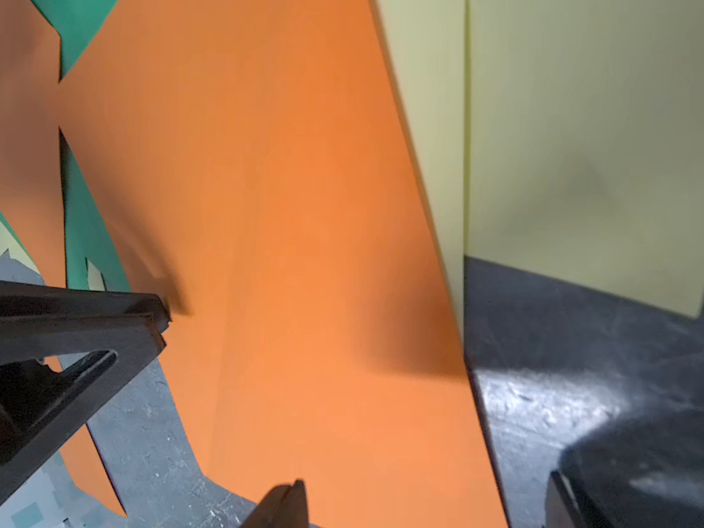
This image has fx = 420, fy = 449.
depth from camera for the point at (x=590, y=465)
Round it.

8 cm

Kindly provide the distance between the point at (x=565, y=5) and the point at (x=24, y=252). Round it.

41 cm

How far is the point at (x=358, y=364) located from the point at (x=590, y=465)? Round it.

7 cm

The point at (x=438, y=374) to the point at (x=619, y=381), how far? Round it.

4 cm

